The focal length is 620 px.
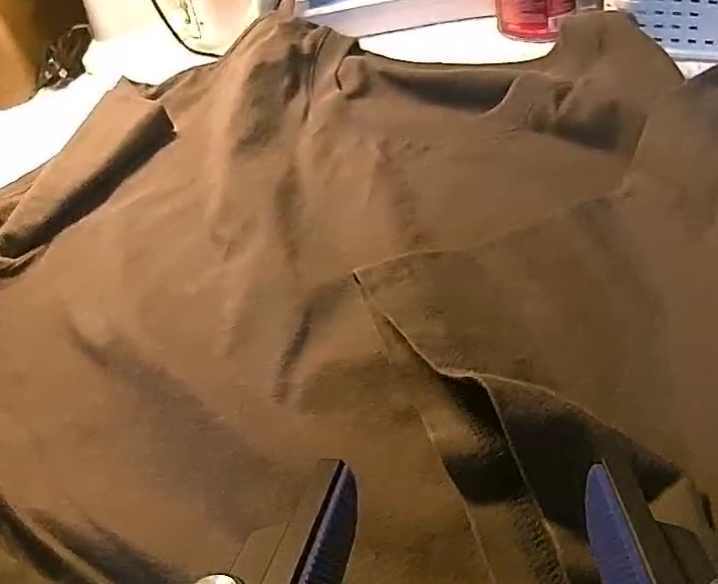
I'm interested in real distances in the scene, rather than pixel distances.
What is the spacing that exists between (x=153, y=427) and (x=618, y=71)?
254 mm

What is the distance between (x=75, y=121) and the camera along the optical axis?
1.367 ft

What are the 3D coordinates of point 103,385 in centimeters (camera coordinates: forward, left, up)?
(23.3, 10.4, -3.6)

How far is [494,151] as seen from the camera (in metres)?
0.28

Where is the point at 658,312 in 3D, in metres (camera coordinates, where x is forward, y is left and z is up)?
(0.192, -0.101, -0.007)

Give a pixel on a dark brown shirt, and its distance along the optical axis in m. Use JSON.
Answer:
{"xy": [298, 257], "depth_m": 0.255}

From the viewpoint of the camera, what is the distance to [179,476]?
198 millimetres

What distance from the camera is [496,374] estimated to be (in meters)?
0.19

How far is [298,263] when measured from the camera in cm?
25.1

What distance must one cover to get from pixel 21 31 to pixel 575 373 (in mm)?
517

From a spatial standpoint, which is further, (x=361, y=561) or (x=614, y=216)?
(x=614, y=216)

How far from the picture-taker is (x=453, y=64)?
0.34m

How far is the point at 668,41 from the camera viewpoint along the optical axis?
0.31 metres

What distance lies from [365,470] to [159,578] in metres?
0.07

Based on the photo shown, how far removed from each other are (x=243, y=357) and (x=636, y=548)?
171 millimetres

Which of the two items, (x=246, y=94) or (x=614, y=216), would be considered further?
(x=246, y=94)

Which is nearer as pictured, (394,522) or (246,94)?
(394,522)

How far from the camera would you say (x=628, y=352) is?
18.8 cm
